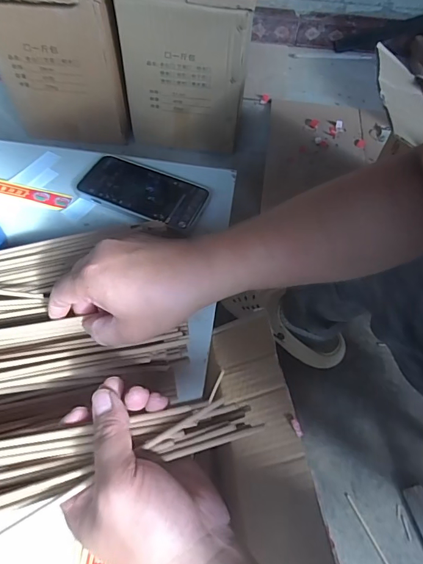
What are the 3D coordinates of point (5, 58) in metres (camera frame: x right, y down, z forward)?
(-0.529, -0.578, 0.930)

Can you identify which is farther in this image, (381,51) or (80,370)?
(381,51)

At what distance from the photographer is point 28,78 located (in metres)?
0.97

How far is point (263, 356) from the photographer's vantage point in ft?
1.86

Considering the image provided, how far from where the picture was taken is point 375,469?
769mm

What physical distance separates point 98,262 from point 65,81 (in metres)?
0.89

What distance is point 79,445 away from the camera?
0.31 m

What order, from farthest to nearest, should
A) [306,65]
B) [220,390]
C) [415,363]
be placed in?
[306,65], [220,390], [415,363]

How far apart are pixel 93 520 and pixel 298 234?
23.7 cm

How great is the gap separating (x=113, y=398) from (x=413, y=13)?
1.66m

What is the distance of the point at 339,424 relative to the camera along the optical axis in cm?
80.6

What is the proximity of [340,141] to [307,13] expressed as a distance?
0.59 meters

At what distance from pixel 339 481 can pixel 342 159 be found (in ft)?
2.67

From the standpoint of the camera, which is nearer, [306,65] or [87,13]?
[87,13]

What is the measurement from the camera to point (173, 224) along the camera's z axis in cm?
46.0

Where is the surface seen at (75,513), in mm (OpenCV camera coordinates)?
(-88, 142, 292)

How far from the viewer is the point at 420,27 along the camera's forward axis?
4.392 feet

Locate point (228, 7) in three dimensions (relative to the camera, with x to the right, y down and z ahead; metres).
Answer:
(0.038, -0.607, 0.767)

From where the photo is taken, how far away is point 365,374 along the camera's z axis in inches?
33.11

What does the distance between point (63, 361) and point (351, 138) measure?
111.3 centimetres

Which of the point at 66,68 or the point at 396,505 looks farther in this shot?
the point at 66,68

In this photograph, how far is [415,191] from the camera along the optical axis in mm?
323

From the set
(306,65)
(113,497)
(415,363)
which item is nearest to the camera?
(113,497)
